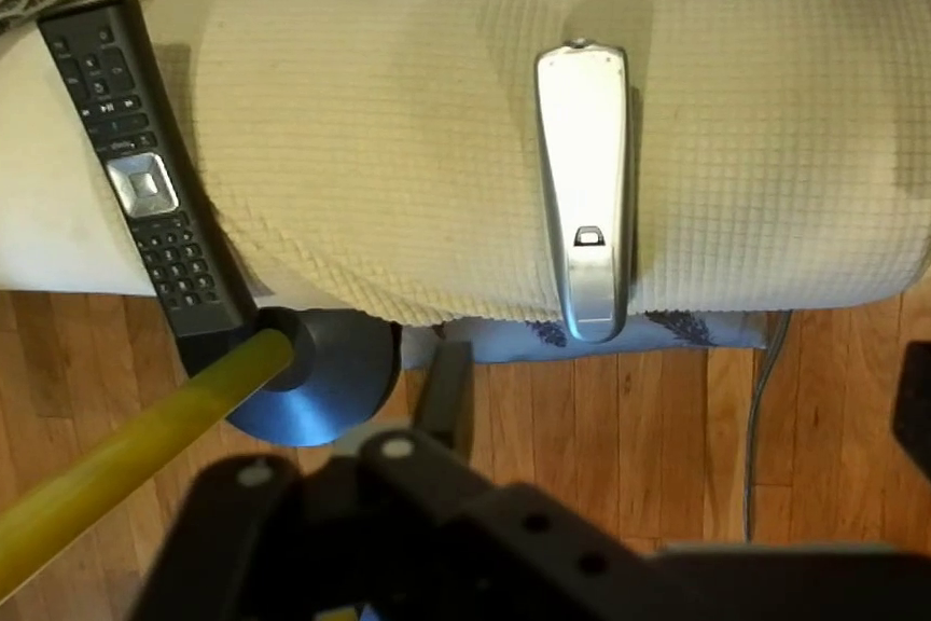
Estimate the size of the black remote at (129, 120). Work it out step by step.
Real size ≈ 18.7 cm
Endpoints: (85, 5), (210, 332)
Size in the image = √((210 − 85)² + (332 − 5)²) = 350 px
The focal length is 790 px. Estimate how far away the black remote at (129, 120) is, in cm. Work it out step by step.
Distance = focal length × real size / size in the image = 790 × 18.7 / 350 = 42.2 cm
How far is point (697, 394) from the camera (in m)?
1.111
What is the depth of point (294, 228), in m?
0.455
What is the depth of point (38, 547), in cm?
66.6
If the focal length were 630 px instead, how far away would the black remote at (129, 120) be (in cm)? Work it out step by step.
Distance = focal length × real size / size in the image = 630 × 18.7 / 350 = 33.7 cm
